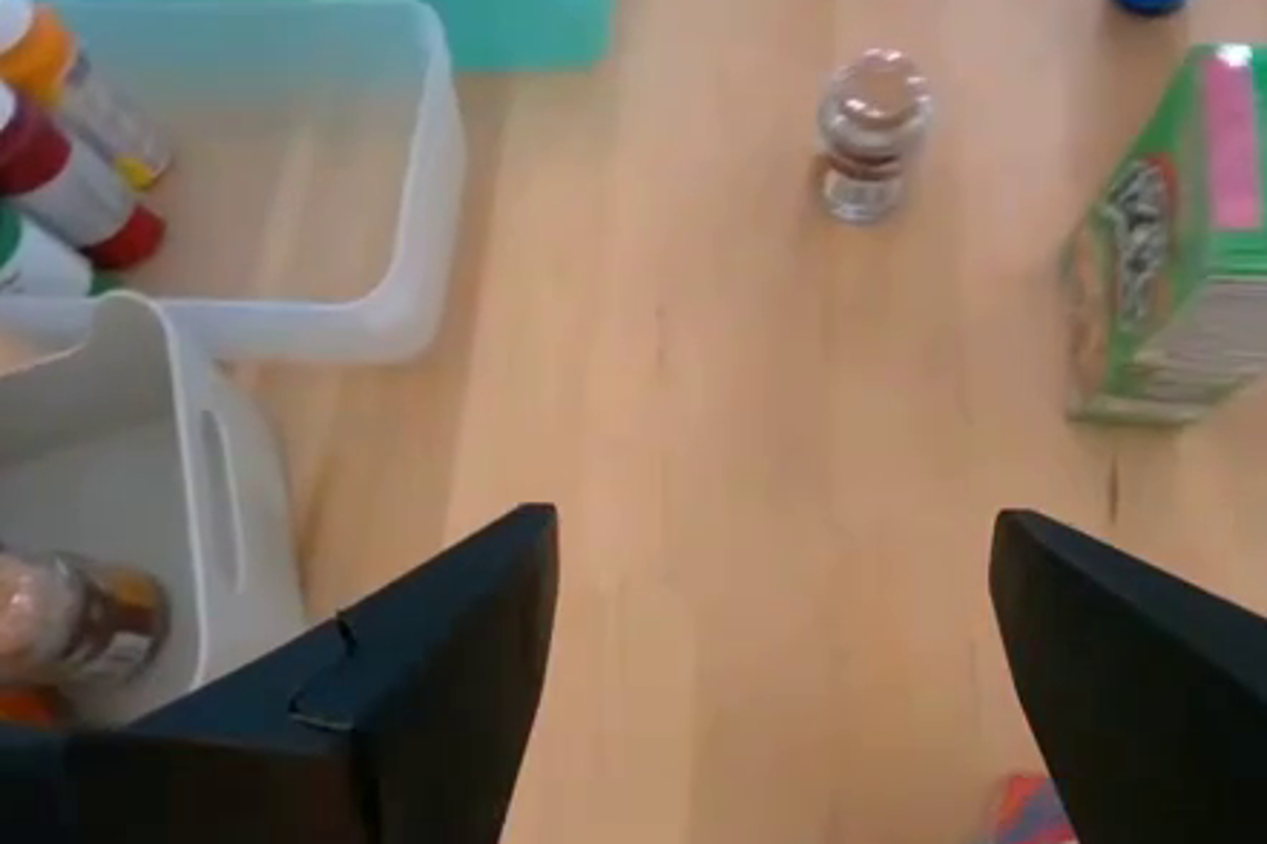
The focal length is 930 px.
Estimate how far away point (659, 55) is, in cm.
40.6
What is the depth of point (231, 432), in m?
0.301
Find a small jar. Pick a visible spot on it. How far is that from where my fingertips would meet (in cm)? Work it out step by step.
Where the fingertips would meet: pixel (772, 547), depth ≈ 11.0 cm
Small jar: pixel (871, 133), depth ≈ 32.5 cm
Forward = object depth - fingertip depth = 32.5 - 11.0 = 21.5 cm
Right of the fingertips ≈ 5.5 cm
Down from the fingertips ≈ -10.7 cm
Distance = √(forward² + right² + down²) = √(21.5² + 5.5² + (-10.7)²) = 24.6 cm
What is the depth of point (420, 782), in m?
0.068
